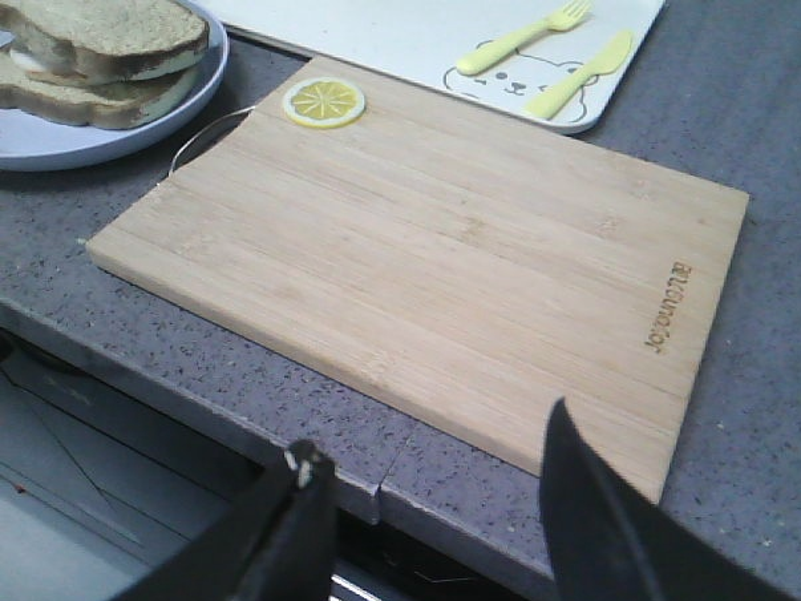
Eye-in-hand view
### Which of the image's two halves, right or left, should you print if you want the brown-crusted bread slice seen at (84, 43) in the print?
Left.

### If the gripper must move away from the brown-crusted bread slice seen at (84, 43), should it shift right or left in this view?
Right.

